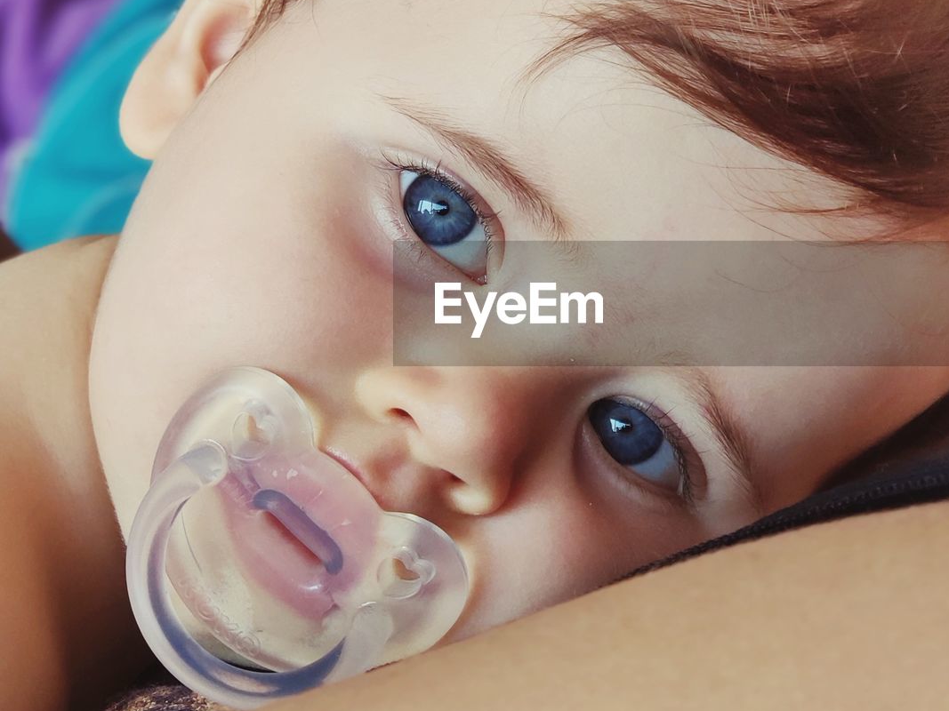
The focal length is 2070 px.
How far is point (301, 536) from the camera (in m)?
0.276
